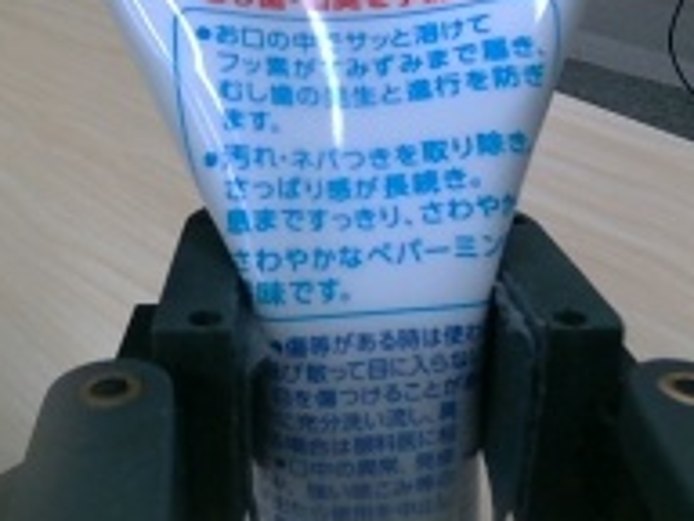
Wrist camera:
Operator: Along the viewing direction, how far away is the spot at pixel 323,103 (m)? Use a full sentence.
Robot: From the viewpoint of this photo, the spot at pixel 323,103 is 0.083 m away.
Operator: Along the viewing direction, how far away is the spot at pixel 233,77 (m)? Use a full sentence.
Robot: From the viewpoint of this photo, the spot at pixel 233,77 is 0.083 m away.
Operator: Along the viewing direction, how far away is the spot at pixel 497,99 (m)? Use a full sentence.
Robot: From the viewpoint of this photo, the spot at pixel 497,99 is 0.085 m away.
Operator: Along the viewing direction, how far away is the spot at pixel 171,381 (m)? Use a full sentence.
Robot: From the viewpoint of this photo, the spot at pixel 171,381 is 0.076 m away.
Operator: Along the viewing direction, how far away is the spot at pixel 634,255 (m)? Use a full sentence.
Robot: From the viewpoint of this photo, the spot at pixel 634,255 is 0.347 m away.
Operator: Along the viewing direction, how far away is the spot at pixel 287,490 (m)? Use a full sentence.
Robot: From the viewpoint of this photo, the spot at pixel 287,490 is 0.091 m away.
